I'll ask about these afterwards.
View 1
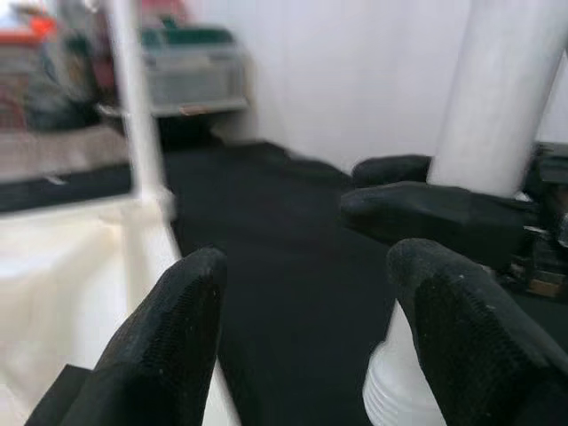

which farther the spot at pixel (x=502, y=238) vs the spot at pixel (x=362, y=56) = the spot at pixel (x=362, y=56)
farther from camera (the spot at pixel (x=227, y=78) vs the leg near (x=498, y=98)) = the spot at pixel (x=227, y=78)
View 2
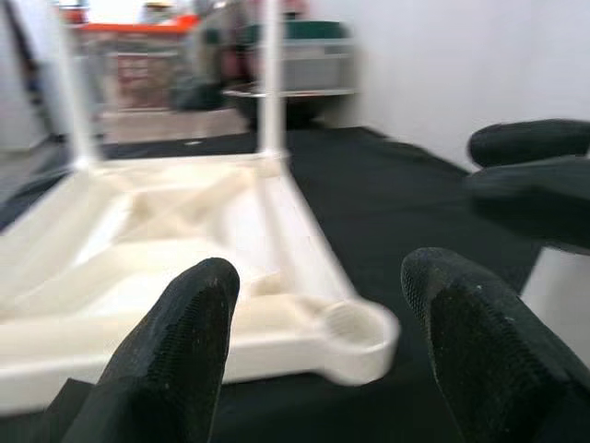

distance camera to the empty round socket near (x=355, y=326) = 316 millimeters
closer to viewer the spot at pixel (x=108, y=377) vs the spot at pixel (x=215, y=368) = the spot at pixel (x=108, y=377)
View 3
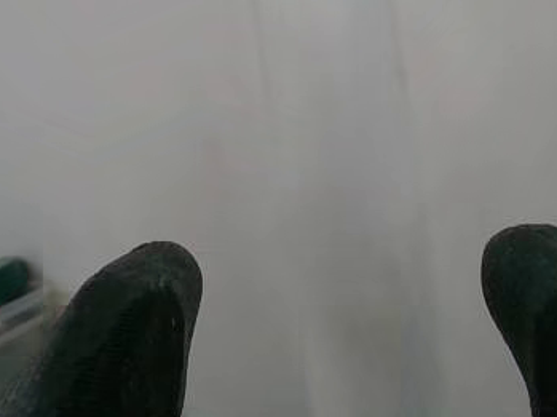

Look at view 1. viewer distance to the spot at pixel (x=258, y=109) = 1033 millimeters
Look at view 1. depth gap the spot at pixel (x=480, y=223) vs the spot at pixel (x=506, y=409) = 83 millimeters
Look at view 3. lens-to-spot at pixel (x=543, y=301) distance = 81 millimeters
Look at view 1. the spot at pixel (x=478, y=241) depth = 145 millimeters
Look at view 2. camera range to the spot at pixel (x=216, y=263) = 97 millimeters
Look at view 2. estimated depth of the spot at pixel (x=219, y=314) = 87 millimeters
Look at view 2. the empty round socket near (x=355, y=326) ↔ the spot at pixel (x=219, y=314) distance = 247 millimeters
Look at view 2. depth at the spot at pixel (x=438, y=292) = 84 millimeters
